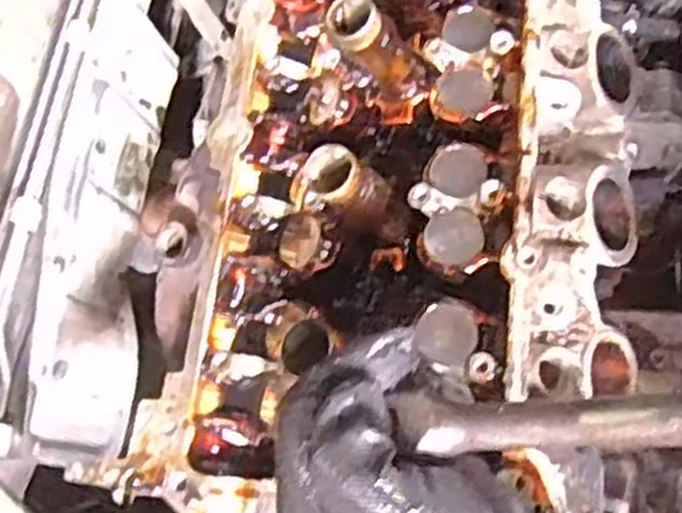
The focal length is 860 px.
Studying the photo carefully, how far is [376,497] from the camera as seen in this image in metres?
0.292

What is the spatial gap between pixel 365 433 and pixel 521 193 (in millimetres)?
154

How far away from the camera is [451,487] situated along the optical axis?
30.2 cm

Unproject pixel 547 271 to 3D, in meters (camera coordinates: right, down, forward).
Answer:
(0.097, 0.007, 0.397)

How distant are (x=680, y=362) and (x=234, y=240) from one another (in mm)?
306

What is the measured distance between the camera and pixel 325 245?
0.470m

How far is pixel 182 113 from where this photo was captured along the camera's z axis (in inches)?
34.27

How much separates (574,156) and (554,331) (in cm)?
10.4

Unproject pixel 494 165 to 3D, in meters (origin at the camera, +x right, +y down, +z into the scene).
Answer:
(0.079, -0.047, 0.437)

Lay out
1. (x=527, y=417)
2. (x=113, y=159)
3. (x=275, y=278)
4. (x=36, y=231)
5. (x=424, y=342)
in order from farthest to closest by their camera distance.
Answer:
(x=113, y=159) → (x=36, y=231) → (x=275, y=278) → (x=424, y=342) → (x=527, y=417)

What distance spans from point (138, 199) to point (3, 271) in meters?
0.150

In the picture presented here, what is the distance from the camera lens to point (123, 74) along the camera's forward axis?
2.136ft

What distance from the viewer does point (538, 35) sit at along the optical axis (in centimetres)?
42.6

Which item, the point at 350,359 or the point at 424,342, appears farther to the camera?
the point at 424,342

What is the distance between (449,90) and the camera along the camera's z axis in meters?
0.455

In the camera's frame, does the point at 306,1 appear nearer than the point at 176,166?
Yes

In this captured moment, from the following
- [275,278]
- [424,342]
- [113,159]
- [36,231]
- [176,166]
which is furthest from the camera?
[176,166]

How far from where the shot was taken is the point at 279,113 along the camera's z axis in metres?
0.498

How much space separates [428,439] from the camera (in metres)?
0.314

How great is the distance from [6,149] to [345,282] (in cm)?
23.2

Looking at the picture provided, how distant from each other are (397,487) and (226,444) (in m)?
0.179

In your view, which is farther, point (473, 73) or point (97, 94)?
point (97, 94)

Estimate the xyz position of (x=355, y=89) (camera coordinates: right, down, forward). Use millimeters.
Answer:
(9, -96, 492)
